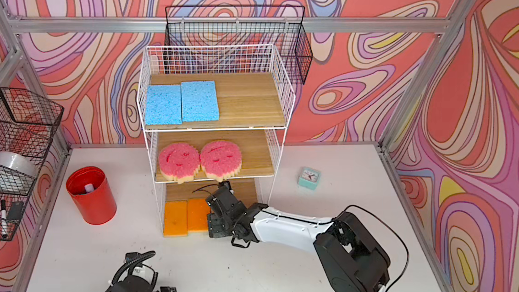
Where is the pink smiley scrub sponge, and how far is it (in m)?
(179, 160), 0.806 m
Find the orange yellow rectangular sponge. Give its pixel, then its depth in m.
(175, 214), 1.004 m
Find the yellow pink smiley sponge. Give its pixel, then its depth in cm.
(220, 159), 80.6 cm
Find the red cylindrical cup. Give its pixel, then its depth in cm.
(89, 186), 100.5 cm
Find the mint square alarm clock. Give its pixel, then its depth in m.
(308, 177), 1.122 m
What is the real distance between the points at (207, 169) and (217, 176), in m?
0.028
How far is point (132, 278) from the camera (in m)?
0.612
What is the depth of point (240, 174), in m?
0.823
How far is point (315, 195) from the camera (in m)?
1.103
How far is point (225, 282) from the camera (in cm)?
90.7
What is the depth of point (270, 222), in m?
0.672
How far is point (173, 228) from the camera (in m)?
0.985
